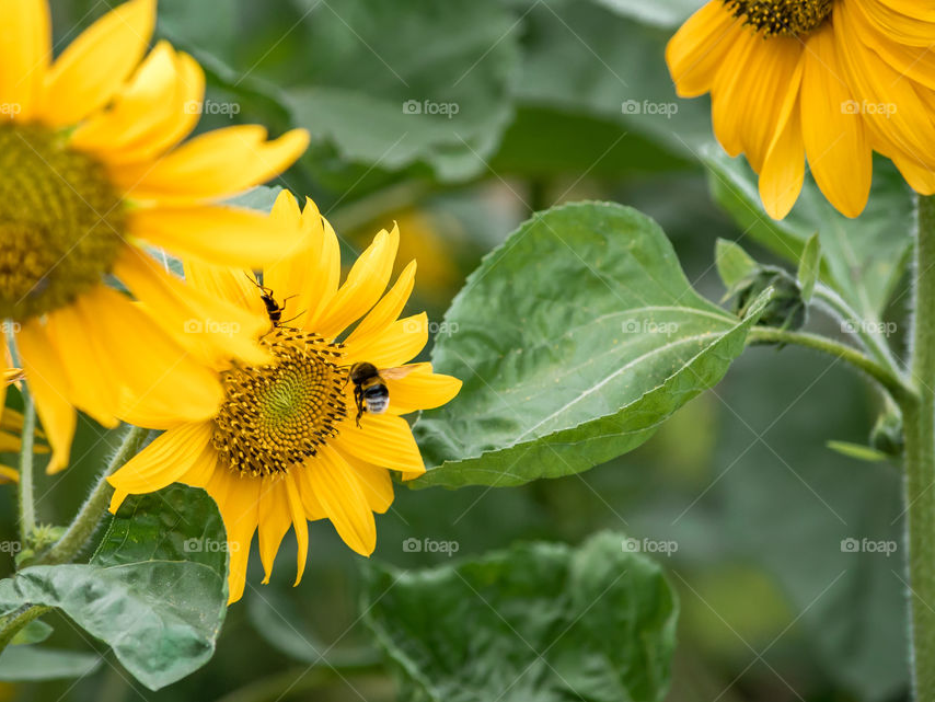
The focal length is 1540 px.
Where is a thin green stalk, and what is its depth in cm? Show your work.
Pixel: (837, 353)
Opposite edges: (758, 326), (911, 390)
Size in pixels = √((911 − 758)² + (390 − 326)²) = 166 px
Physical size ≈ 4.6 cm
Distance from the camera = focal length × physical size ÷ size in pixels = 1540 × 4.6 ÷ 166 = 42.7 cm
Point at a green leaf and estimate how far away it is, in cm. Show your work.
Pixel: (572, 351)
Opposite edges: (414, 482), (677, 265)
Size in pixels = √((677 − 414)² + (482 − 265)²) = 341 px
Physical size ≈ 9.4 cm
Distance from the camera = focal length × physical size ÷ size in pixels = 1540 × 9.4 ÷ 341 = 42.5 cm
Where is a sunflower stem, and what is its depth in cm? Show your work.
Pixel: (27, 470)
Opposite edges: (25, 544), (27, 382)
Size in pixels = √((27 − 25)² + (544 − 382)²) = 162 px
Physical size ≈ 4.1 cm
Distance from the camera = focal length × physical size ÷ size in pixels = 1540 × 4.1 ÷ 162 = 39.0 cm
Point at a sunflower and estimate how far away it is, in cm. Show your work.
Pixel: (303, 402)
Opposite edges: (231, 599), (382, 231)
Size in pixels = √((382 − 231)² + (599 − 231)²) = 398 px
Physical size ≈ 10.2 cm
Distance from the camera = focal length × physical size ÷ size in pixels = 1540 × 10.2 ÷ 398 = 39.5 cm
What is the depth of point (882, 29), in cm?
39.2
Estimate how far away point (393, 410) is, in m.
0.398
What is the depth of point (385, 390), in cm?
38.9
